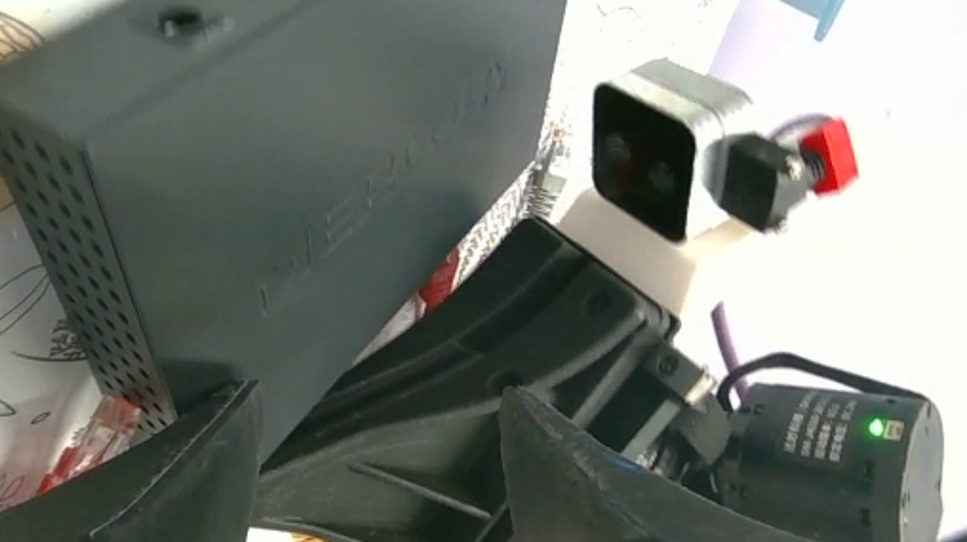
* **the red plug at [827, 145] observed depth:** 20 cm
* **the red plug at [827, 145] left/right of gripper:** Right
